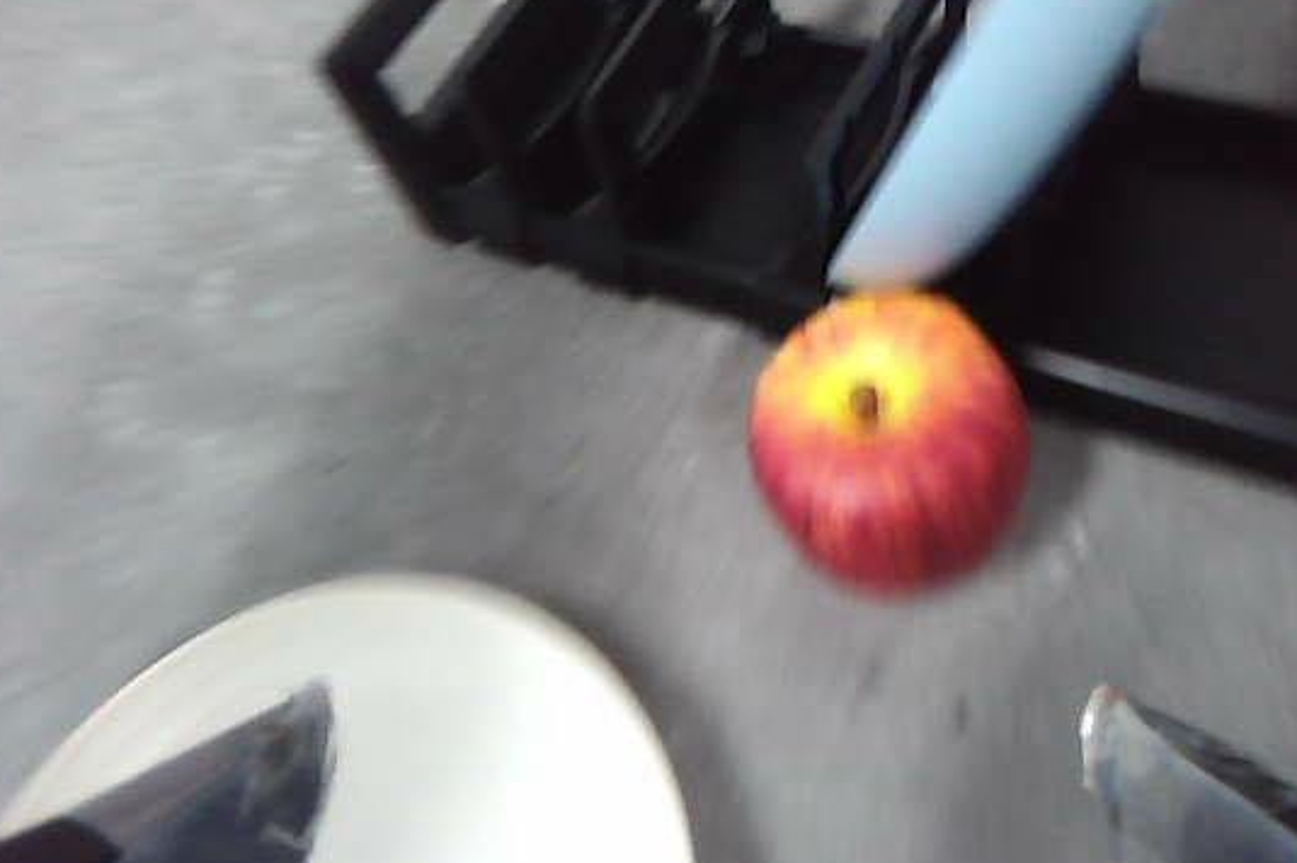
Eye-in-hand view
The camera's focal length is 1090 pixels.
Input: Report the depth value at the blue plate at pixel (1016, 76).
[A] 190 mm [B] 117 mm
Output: [A] 190 mm
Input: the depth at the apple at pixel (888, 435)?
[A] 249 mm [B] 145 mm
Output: [A] 249 mm
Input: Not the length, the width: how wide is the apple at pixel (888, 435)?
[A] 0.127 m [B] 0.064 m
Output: [B] 0.064 m
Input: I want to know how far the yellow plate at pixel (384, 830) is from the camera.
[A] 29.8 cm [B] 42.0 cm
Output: [A] 29.8 cm
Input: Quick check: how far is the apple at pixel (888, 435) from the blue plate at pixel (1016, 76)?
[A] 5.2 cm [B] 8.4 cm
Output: [B] 8.4 cm
